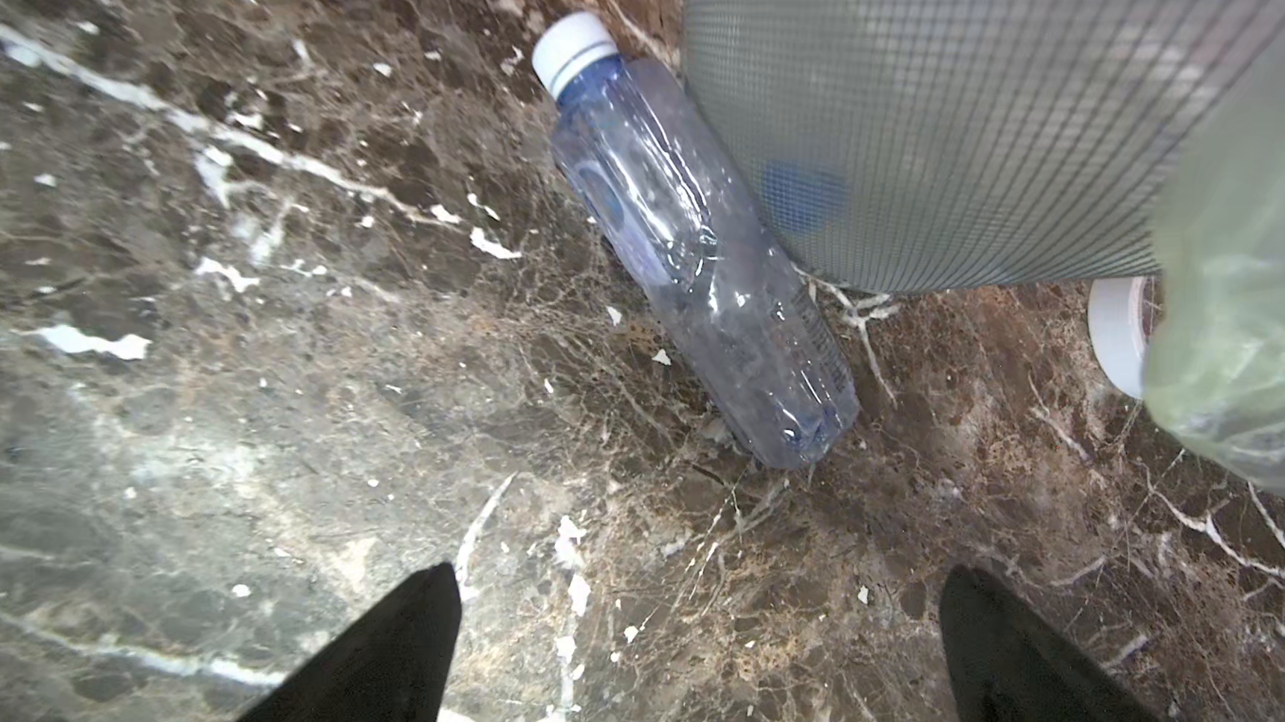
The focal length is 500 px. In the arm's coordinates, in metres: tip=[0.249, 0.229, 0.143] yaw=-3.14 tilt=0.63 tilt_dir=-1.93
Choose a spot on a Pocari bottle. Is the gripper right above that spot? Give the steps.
Pocari bottle: at (639, 154)
Spot straight below the gripper: (616, 471)
Error right in the image ≈ 0.000 m
Error up in the image ≈ 0.113 m
Image right, in the arm's axes = (cos(yaw), sin(yaw)) = (cos(-3.14), sin(-3.14)) = (-1.000, -0.002)
Image up, in the arm's axes = (-sin(yaw), cos(yaw)) = (0.002, -1.000)
Move = error right · image right + error up · image up = 0.000 · (-1.000, -0.002) + 0.113 · (0.002, -1.000) = (0.000, -0.113) m
Goal = tip + move = (0.249, 0.229) + (0.000, -0.113) = (0.249, 0.116) m
Length of the move = √(0.000² + (-0.113)²) = 0.113 m
Lined up (within 0.02 m)? 0.113 ≥ 0.02, so no
